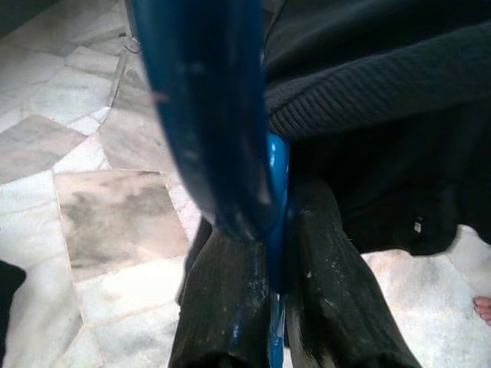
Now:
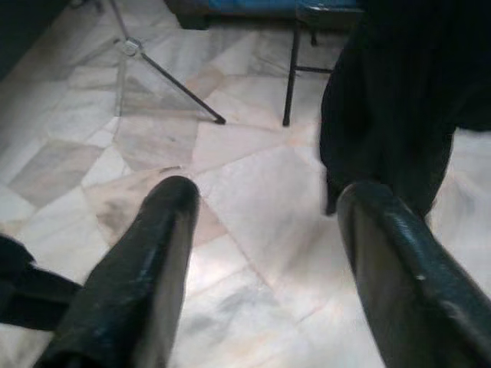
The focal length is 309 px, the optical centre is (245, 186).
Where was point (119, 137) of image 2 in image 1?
[105, 128]
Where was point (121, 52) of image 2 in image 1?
[125, 46]
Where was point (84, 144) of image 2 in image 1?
[67, 127]
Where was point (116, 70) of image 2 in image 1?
[118, 60]
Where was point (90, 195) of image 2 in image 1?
[59, 182]
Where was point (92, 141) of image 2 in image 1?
[76, 126]
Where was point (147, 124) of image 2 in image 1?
[137, 122]
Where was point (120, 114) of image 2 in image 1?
[112, 105]
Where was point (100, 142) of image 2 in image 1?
[84, 128]
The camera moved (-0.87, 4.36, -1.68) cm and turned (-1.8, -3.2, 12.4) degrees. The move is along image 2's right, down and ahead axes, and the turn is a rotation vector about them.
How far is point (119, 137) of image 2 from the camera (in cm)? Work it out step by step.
In image 1: (105, 128)
Lens distortion: small
Without the rotation = (105, 128) rotated by (1.8, 3.2, -12.4) degrees = (115, 149)
Disparity in y = 149 − 137 = 12 px
Pixels from centre = 149 − 186 = -37 px
Depth = (focal length × move down − pixels from centre × move ahead) ÷ disparity = (309 × 4.36 − (-37) × (-1.68)) ÷ 12 = (1347.24 − 62.16) ÷ 12 = 1285.08 ÷ 12 = 107.1 cm
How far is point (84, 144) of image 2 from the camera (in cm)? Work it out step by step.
In image 1: (67, 127)
Lens distortion: small
Without the rotation = (67, 127) rotated by (1.8, 3.2, -12.4) degrees = (79, 156)
Disparity in y = 156 − 144 = 12 px
Pixels from centre = 156 − 186 = -30 px
Depth = (focal length × move down − pixels from centre × move ahead) ÷ disparity = (309 × 4.36 − (-30) × (-1.68)) ÷ 12 = (1347.24 − 50.4) ÷ 12 = 1296.84 ÷ 12 = 108.1 cm
